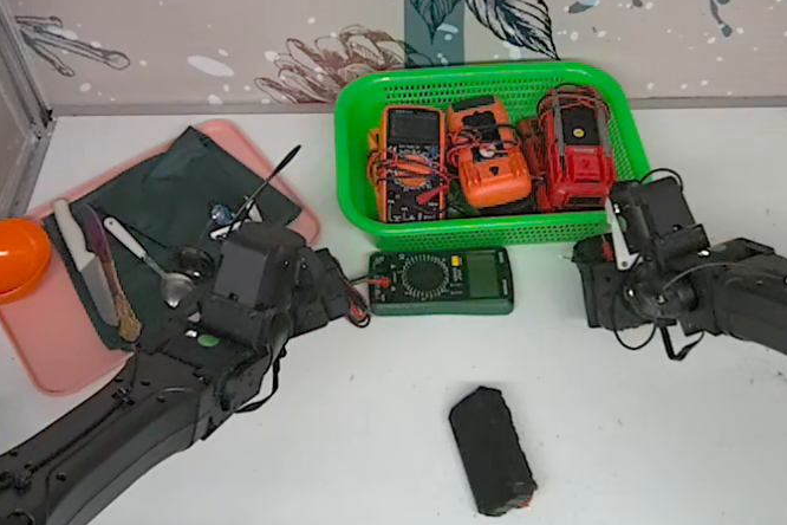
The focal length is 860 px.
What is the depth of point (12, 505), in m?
0.457
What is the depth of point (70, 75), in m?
1.235
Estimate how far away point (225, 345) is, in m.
0.646
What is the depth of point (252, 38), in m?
1.201
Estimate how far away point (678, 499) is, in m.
0.875
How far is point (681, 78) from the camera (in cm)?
124.7
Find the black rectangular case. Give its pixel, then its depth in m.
(500, 474), 0.870 m
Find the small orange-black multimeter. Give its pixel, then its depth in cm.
(408, 147), 106.8 cm
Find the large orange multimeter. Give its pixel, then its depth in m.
(492, 166), 1.047 m
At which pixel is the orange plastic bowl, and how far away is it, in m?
(1, 259), 1.015 m
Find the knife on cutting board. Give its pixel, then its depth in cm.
(88, 240), 108.2 cm
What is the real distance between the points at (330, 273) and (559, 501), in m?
0.335
